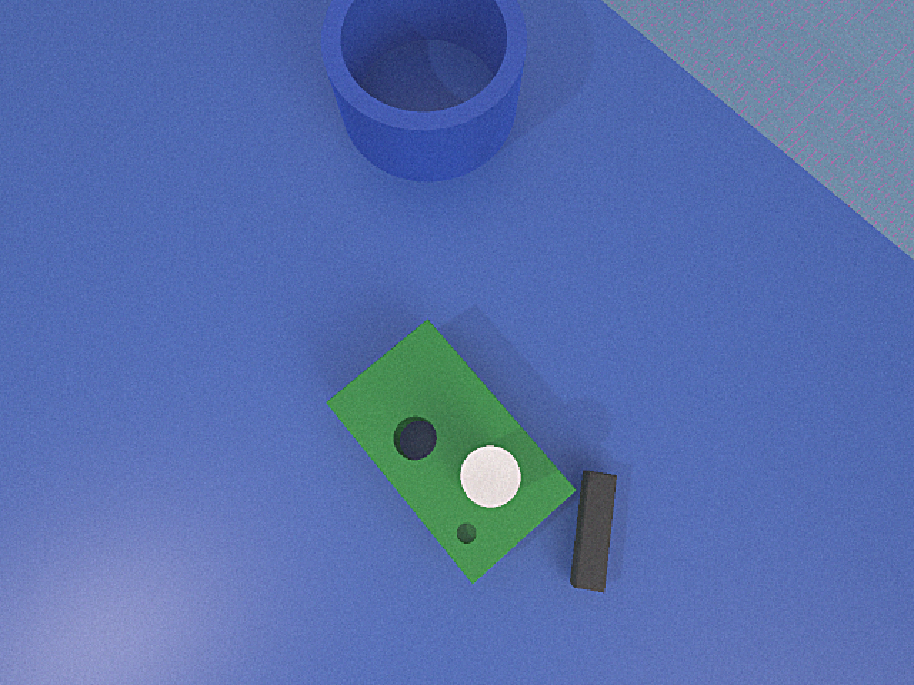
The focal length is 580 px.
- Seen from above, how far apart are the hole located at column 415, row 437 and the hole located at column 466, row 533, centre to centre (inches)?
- Around 1.8 in
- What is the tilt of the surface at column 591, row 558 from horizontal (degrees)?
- Around 0 degrees
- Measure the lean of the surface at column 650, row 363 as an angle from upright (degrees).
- Around 90 degrees
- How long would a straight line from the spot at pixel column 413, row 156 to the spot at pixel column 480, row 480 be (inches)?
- Around 6.1 in
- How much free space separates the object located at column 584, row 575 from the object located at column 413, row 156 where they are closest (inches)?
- Around 6.3 in
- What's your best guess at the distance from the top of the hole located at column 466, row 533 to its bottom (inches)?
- Around 0.2 in
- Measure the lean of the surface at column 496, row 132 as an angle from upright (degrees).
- Around 0 degrees
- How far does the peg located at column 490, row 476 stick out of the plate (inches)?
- Around 1.1 in
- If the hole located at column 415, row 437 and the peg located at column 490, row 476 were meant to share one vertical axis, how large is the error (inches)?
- Around 1.3 in
